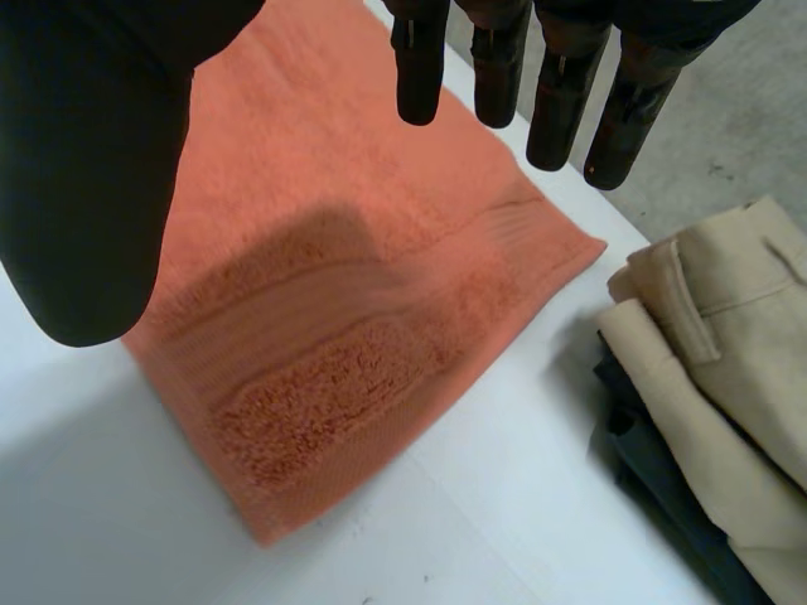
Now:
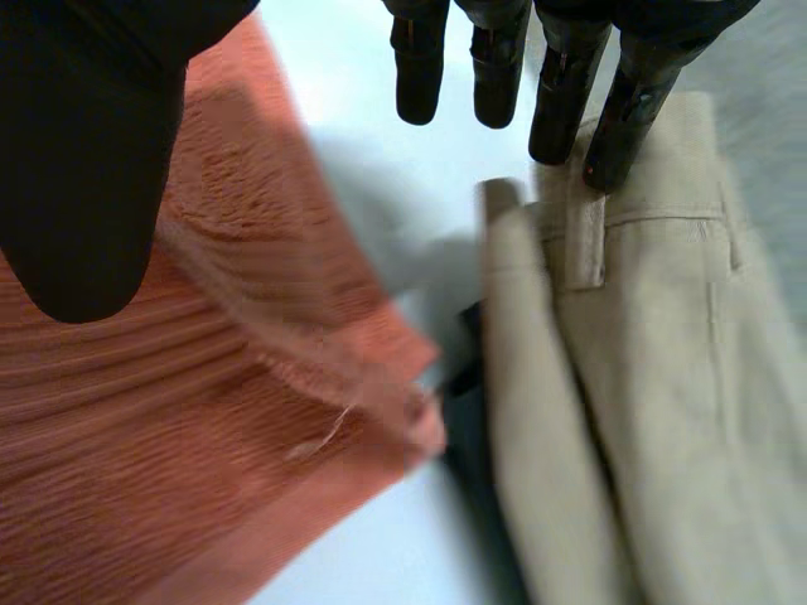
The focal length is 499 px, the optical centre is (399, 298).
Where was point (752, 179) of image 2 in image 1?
[779, 175]
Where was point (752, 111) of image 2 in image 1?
[757, 121]
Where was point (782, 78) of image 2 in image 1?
[774, 88]
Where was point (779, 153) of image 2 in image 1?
[796, 147]
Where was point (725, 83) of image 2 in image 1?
[724, 105]
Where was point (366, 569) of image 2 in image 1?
[598, 573]
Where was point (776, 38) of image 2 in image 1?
[755, 60]
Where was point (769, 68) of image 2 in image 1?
[759, 84]
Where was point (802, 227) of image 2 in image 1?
out of view
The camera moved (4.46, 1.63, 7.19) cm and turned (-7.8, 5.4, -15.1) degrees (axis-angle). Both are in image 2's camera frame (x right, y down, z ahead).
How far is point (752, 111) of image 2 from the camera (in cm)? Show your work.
In image 1: (757, 121)
Lens distortion: small
Without the rotation = (757, 121) rotated by (7.8, -5.4, 15.1) degrees = (745, 150)
Disparity in y = 150 - 111 = 39 px
Pixels from centre = 150 - 298 = -148 px
Depth = (focal length * move down - pixels from centre * move ahead) / disparity = (499 * 1.63 - (-148) * 7.19) / 39 = (813.37 - (-1064.12)) / 39 = 1877.49 / 39 = 48.1 cm
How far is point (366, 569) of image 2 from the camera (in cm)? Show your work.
In image 1: (598, 573)
Lens distortion: small
Without the rotation = (598, 573) rotated by (7.8, -5.4, 15.1) degrees = (473, 517)
Disparity in x = 473 - 366 = 107 px
Pixels from centre = 473 - 399 = 74 px
Depth = (focal length * move right - pixels from centre * move ahead) / disparity = (499 * 4.46 - 74 * 7.19) / 107 = (2225.54 - 532.06) / 107 = 1693.48 / 107 = 15.8 cm
